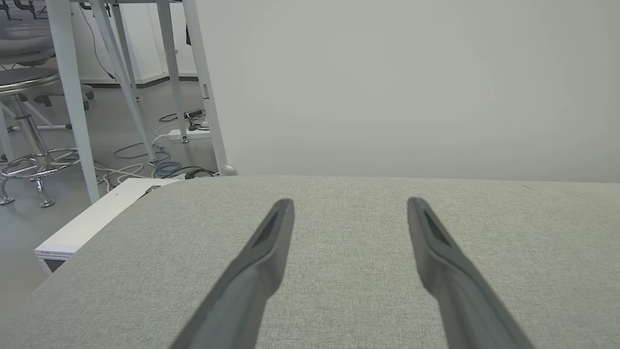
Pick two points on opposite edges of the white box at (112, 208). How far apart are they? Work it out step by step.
Actual size ≈ 35.0 cm
Endpoints: (40, 259), (156, 178)
Size in the image = √((156 − 40)² + (259 − 178)²) = 141 px
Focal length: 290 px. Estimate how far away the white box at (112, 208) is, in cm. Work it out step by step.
Distance from the camera = focal length × actual size / size in the image = 290 × 35.0 / 141 = 72.0 cm
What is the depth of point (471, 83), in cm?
61.6
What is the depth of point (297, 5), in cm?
56.8
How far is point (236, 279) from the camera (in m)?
0.070
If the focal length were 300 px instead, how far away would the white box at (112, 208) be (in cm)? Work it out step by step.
Distance from the camera = focal length × actual size / size in the image = 300 × 35.0 / 141 = 74.5 cm
